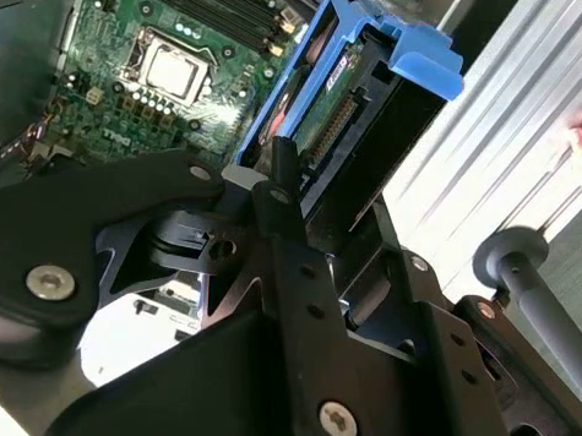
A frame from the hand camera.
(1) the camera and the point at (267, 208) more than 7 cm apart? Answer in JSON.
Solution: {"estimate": true}
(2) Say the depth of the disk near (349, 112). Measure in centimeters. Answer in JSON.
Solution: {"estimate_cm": 13.3}
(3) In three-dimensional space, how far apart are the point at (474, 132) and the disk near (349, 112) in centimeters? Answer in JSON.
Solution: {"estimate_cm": 37.5}
